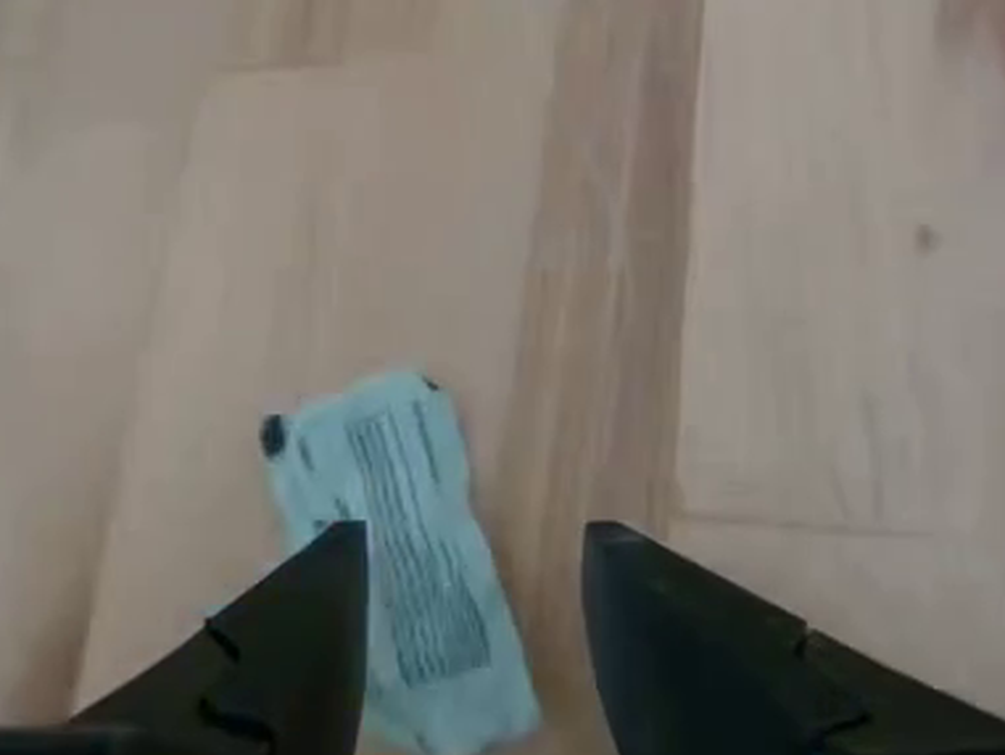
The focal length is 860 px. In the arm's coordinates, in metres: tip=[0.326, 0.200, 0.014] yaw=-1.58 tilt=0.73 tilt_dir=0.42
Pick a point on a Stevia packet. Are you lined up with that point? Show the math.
Stevia packet: pixel (404, 555)
Where the gripper would land if it went straight down: (502, 569)
Offset right in the image: about -0.015 m
Offset up in the image: about 0.003 m
Image right, in the arm's axes = (cos(yaw), sin(yaw)) = (cos(-1.58), sin(-1.58)) = (-0.009, -1.000)
Image up, in the arm's axes = (-sin(yaw), cos(yaw)) = (1.000, -0.009)
Move = offset right * image right + offset up * image up = -0.015 * (-0.009, -1.000) + 0.003 * (1.000, -0.009) = (0.003, 0.015) m
New position = tip + move = (0.326, 0.200) + (0.003, 0.015) = (0.329, 0.215) m
Distance to move = sqrt(0.003^2 + 0.015^2) = 0.015 m
Lined up (within 0.02 m)? 0.015 < 0.02, so yes
